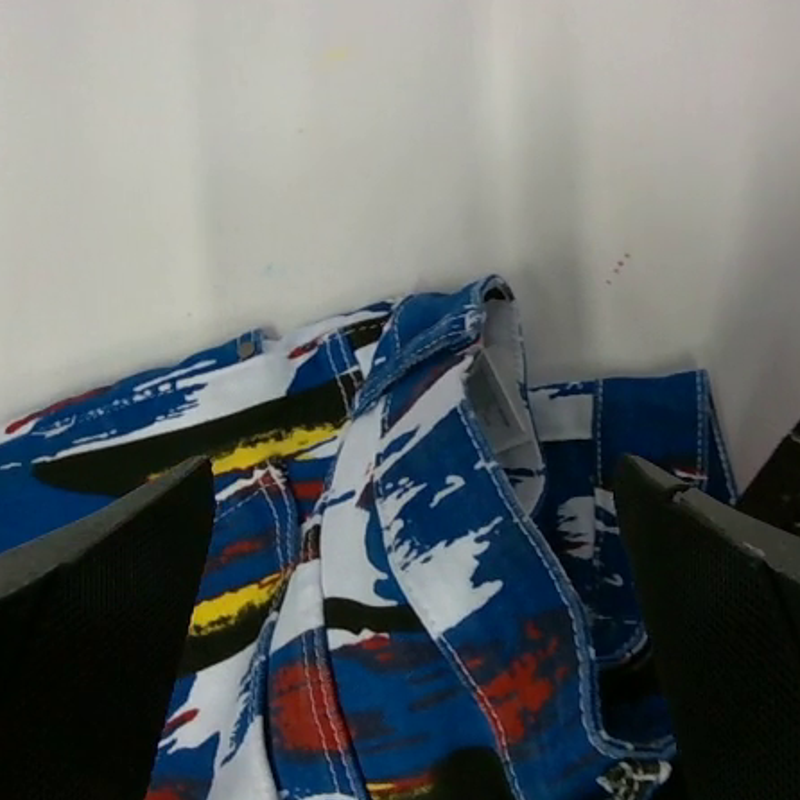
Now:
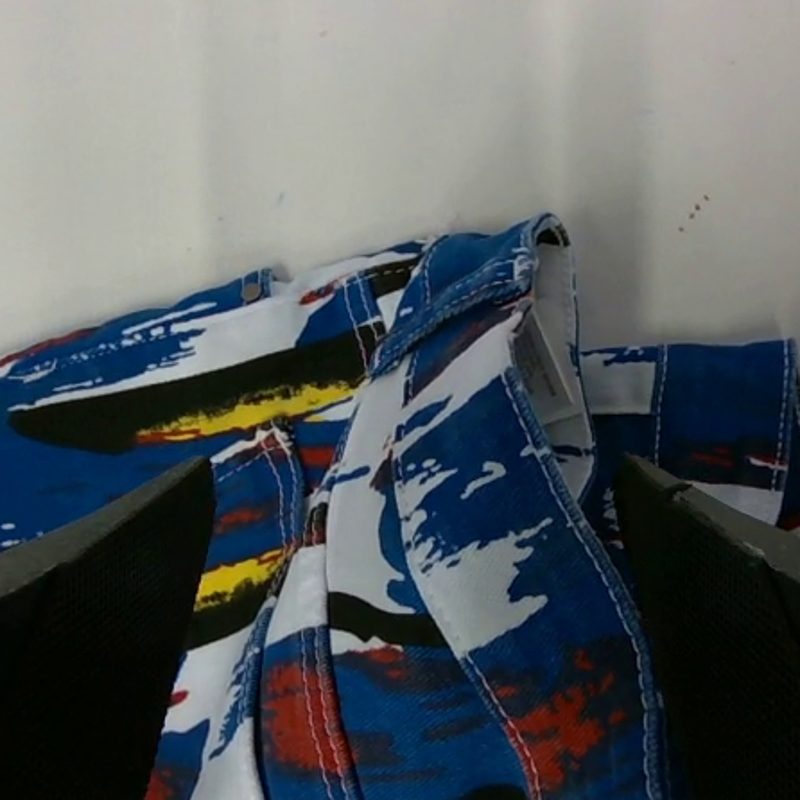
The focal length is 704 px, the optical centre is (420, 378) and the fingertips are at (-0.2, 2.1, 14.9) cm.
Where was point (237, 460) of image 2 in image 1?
[238, 496]
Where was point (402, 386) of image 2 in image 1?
[379, 422]
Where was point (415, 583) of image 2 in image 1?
[396, 580]
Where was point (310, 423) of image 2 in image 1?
[301, 461]
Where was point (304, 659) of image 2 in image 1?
[305, 657]
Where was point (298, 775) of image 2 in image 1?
[304, 759]
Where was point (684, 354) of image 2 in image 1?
[616, 386]
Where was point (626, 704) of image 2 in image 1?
[567, 660]
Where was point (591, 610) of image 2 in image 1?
[536, 589]
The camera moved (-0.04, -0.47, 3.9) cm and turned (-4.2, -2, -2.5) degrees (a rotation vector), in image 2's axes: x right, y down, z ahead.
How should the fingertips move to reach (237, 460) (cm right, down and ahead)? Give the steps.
Match in image 1: (238, 496)
Lens distortion: small
Corrected for the turn = (238, 496) rotated by (4.2, 2, 2.5) degrees = (262, 435)
Disparity in x = 262 − 237 = 25 px
Pixels from centre = 262 − 420 = -158 px
Depth = (focal length × move right − pixels from centre × move ahead) / disparity = (704 × (-0.04) − (-158) × 3.9) / 25 = (-28.16 − (-616.2)) / 25 = 588.04 / 25 = 23.5 cm
Right of the camera = (x − centre x) × depth / focal length = (237 − 420) × 23.5 / 704 = -6.1 cm
Down from the camera = (y − centre y) × depth / focal length = (460 − 378) × 23.5 / 704 = 2.7 cm
From the fingertips = (right, down, depth) − fingertips = (-6.1, 2.7, 23.5) − (-0.2, 2.1, 14.9) = (-5.9, 0.6, 8.6) cm
Would the fingertips close on that exact spot? no
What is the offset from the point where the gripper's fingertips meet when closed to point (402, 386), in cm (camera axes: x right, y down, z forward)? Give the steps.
Match in image 1: (379, 422)
Lens distortion: small
Corrected for the turn = (379, 422) rotated by (4.2, 2, 2.5) degrees = (403, 369)
Disparity in y = 369 − 386 = -17 px
Pixels from centre = 369 − 378 = -9 px
Depth = (focal length × move down − pixels from centre × move ahead) / disparity = (704 × (-0.47) − (-9) × 3.9) / (-17) = (-330.88 − (-35.1)) / (-17) = -295.78 / (-17) = 17.4 cm
Right of the camera = (x − centre x) × depth / focal length = (402 − 420) × 17.4 / 704 = -0.4 cm
Down from the camera = (y − centre y) × depth / focal length = (386 − 378) × 17.4 / 704 = 0.2 cm
From the fingertips = (right, down, depth) − fingertips = (-0.4, 0.2, 17.4) − (-0.2, 2.1, 14.9) = (-0.2, -1.9, 2.5) cm
Would the fingertips close on that exact spot? no
